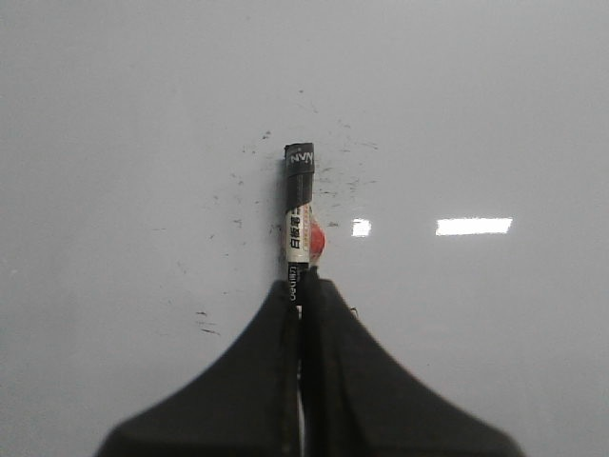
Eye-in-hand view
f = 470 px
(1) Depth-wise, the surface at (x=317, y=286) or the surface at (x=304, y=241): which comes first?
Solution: The surface at (x=317, y=286), by the look of it.
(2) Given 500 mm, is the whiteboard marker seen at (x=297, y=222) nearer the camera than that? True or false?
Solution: True
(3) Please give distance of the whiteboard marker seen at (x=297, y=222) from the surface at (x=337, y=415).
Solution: About 239 mm, straight-line.
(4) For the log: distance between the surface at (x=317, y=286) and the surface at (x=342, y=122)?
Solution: About 246 mm.
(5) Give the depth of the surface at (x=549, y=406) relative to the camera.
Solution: Roughly 314 mm.
